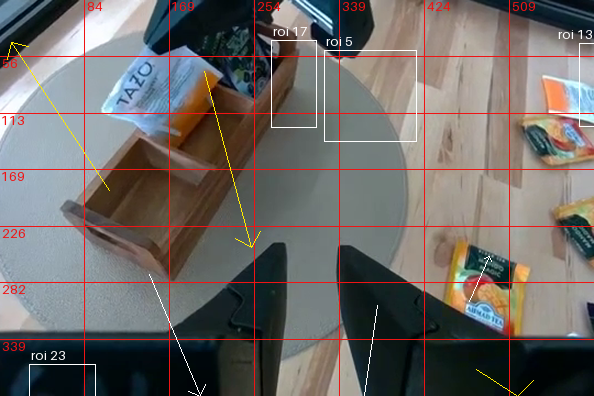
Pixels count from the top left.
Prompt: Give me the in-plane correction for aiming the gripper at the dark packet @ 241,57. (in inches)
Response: 2.1 to the left, 2.7 up

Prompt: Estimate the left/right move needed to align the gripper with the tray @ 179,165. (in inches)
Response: 3.9 to the left

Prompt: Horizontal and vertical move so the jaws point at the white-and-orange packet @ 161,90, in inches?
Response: 4.0 to the left, 1.7 up

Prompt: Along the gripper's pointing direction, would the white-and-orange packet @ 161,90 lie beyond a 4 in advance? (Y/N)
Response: Y

